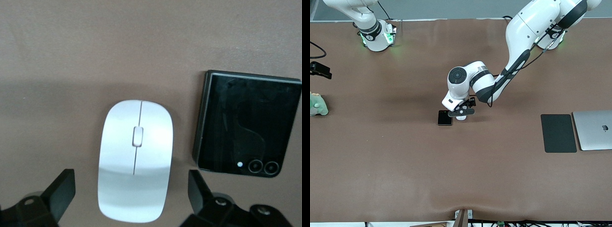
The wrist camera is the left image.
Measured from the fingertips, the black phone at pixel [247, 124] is 10.4 cm away.
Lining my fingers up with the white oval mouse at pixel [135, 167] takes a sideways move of 0.4 cm to the right.
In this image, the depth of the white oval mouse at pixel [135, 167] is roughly 14.8 cm.
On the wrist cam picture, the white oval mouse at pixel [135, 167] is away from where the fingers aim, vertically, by 1.9 cm up.
